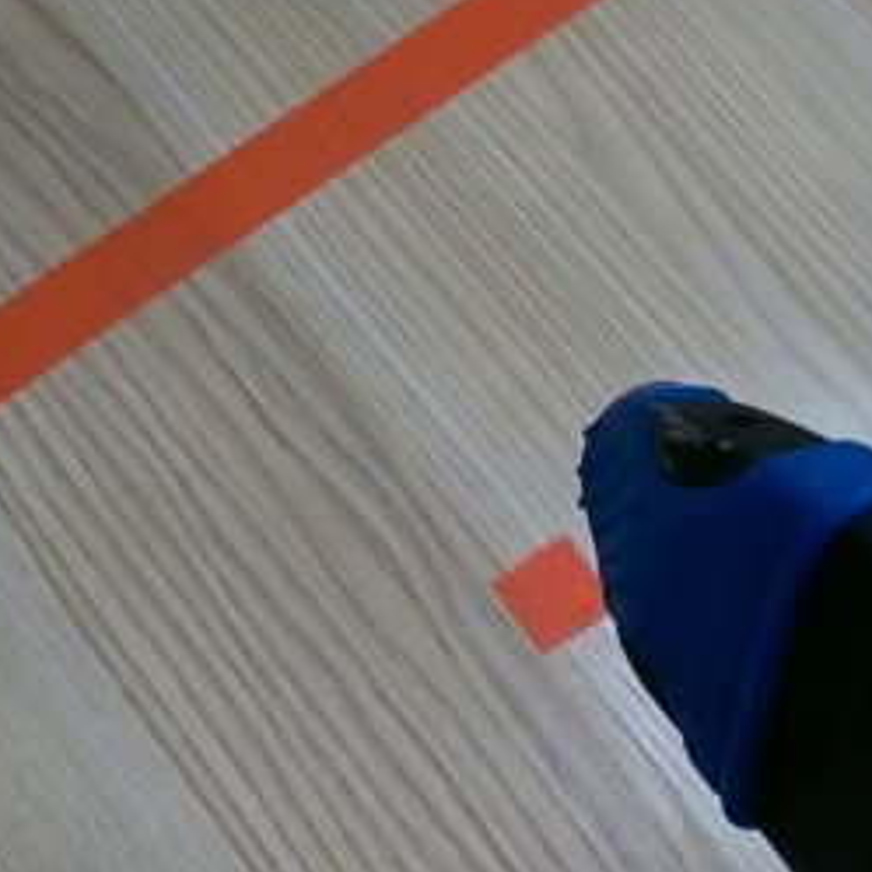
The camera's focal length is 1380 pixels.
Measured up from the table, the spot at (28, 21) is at 0 mm.
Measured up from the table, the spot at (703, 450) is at 198 mm.
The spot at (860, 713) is 206 mm above the table.
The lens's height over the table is 292 mm.
